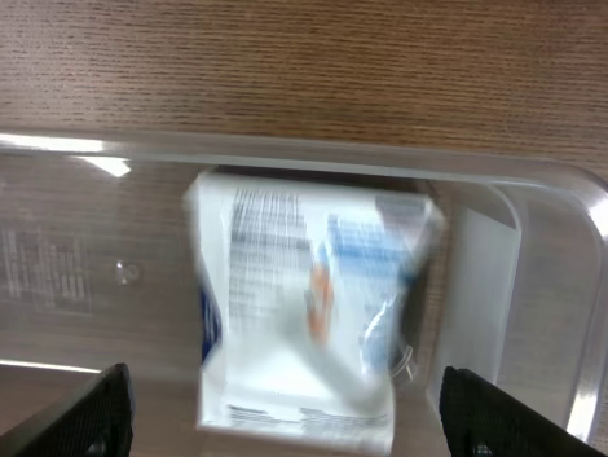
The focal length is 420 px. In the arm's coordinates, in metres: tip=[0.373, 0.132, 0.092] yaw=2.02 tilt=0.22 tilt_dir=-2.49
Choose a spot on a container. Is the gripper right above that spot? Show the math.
Container: at (44, 290)
Spot straight below the gripper: (308, 258)
Gap right in the picture ≈ -0.133 m
Gap up in the picture ≈ -0.019 m
Picture right, in the arm's axes = (cos(yaw), sin(yaw)) = (cos(2.02), sin(2.02)) = (-0.434, 0.901)
Picture up, in the arm's axes = (-sin(yaw), cos(yaw)) = (-0.901, -0.434)
Move = gap right × picture right + gap up × picture up = -0.133 × (-0.434, 0.901) + (-0.019) × (-0.901, -0.434) = (0.075, -0.112) m
New position = tip + move = (0.373, 0.132) + (0.075, -0.112) = (0.448, 0.020) m
Length of the move = √(0.075² + (-0.112)²) = 0.135 m
Lined up (within 0.02 m)? 0.135 ≥ 0.02, so no
